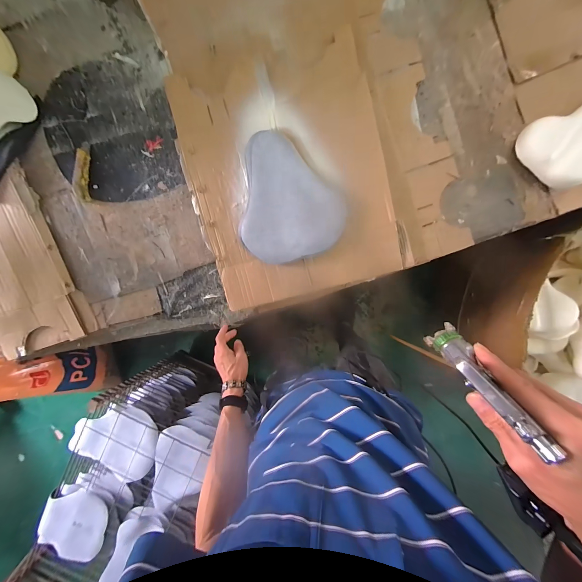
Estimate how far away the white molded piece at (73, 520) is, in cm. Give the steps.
Endpoints: (80, 487), (80, 562)
Physical size ≈ 25.4 cm
Size in pixels = 562 - 487 = 75 px
Focal length ≈ 250 px
Depth = focal length · physical size / size in pixels = 250 · 25.4 / 75 = 84.7 cm
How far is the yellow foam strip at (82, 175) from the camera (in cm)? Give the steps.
Endpoints: (80, 148), (82, 201)
Physical size ≈ 13.5 cm
Size in pixels = √((82 - 80)² + (201 - 148)²) = 53 px
Depth = focal length · physical size / size in pixels = 250 · 13.5 / 53 = 63.7 cm
